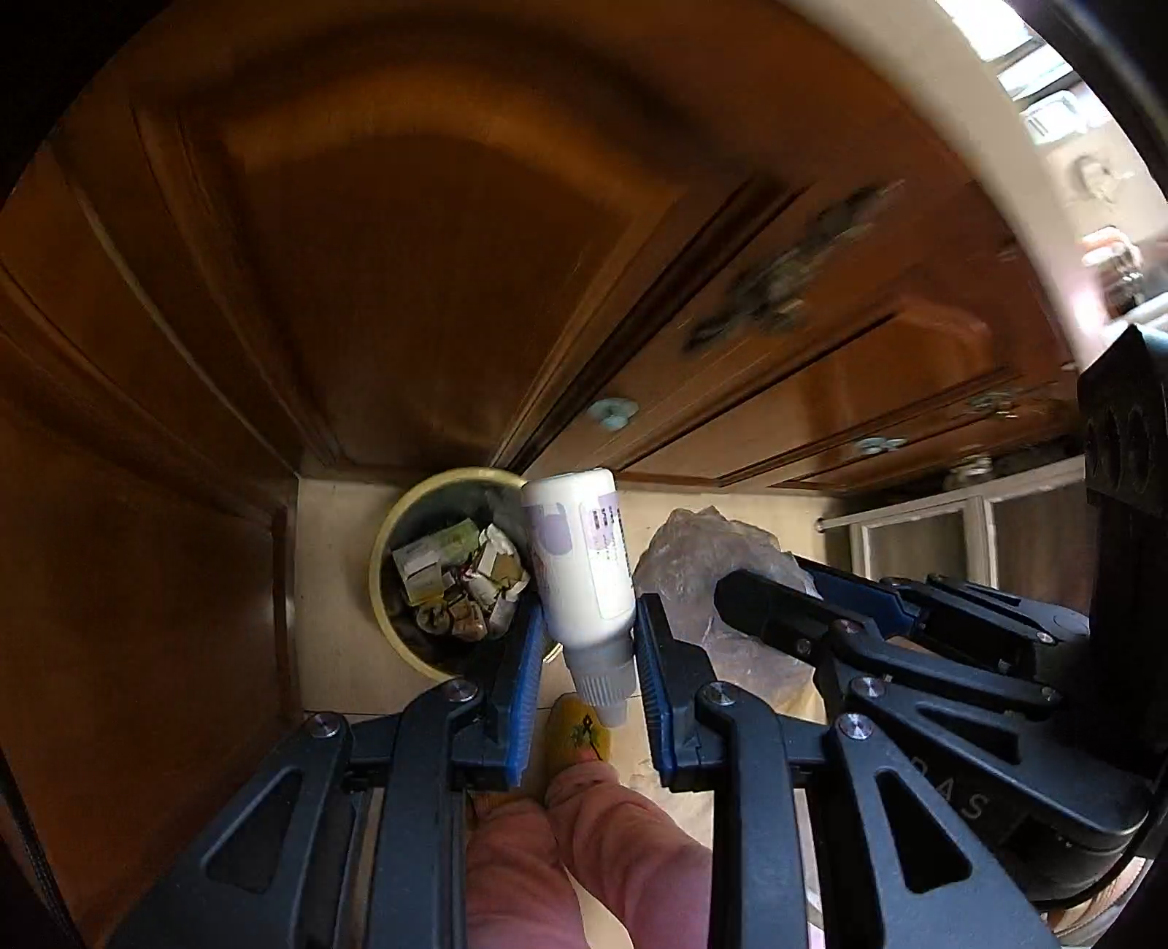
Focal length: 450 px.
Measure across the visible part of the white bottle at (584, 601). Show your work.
Physical size ≈ 2.4 cm
Endpoints: (545, 609), (634, 593)
Apparent size = √((634 − 545)² + (609 − 593)²) = 90 px
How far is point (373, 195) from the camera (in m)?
0.14
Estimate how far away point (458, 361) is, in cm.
28.6
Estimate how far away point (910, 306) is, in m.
0.22
